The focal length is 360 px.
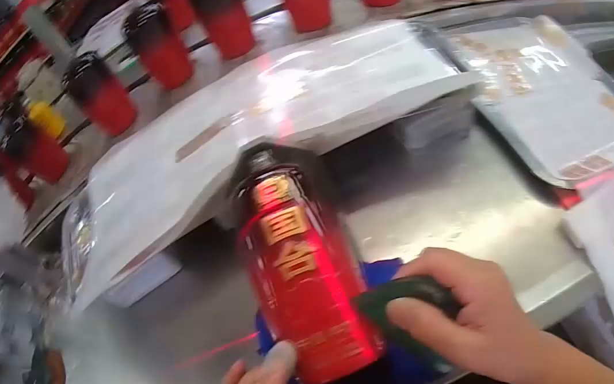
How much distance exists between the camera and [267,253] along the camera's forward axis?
0.24 meters

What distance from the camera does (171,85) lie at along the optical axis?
0.59 metres

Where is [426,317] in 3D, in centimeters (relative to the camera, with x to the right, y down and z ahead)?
(7.2, 7.6, 19.8)

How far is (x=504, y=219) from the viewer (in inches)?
13.34

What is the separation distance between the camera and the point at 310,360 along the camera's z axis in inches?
8.95

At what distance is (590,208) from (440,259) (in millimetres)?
243

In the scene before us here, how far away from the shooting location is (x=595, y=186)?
0.30 m

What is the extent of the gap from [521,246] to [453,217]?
81mm

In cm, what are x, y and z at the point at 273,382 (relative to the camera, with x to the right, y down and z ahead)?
(-2.7, 11.8, 20.3)

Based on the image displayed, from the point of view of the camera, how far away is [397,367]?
0.842 feet

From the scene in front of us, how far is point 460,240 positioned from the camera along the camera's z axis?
0.34 m

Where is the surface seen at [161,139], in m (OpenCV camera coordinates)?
(-0.213, -0.083, 0.483)

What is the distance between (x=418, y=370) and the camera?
10.21 inches

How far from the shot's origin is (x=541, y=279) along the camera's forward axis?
0.955 ft
